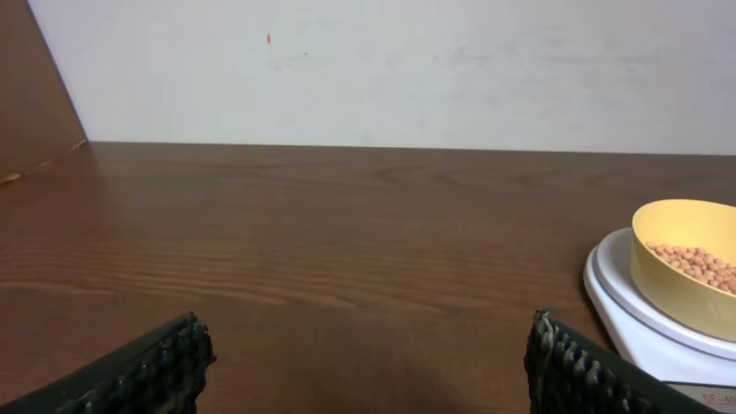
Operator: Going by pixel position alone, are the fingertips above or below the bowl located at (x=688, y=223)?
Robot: Below
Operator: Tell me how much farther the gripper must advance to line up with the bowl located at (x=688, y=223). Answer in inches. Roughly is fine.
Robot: 8 in
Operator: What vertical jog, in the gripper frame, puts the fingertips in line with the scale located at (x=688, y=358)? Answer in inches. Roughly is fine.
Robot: 5 in down
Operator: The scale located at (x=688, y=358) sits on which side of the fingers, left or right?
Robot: Right
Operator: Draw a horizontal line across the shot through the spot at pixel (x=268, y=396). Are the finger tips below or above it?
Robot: Above
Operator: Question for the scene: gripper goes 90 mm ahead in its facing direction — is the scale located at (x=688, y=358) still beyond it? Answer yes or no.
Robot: Yes
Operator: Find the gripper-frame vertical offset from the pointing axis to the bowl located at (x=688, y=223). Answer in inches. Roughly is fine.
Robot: 3 in down
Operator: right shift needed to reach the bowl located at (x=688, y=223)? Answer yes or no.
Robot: Yes
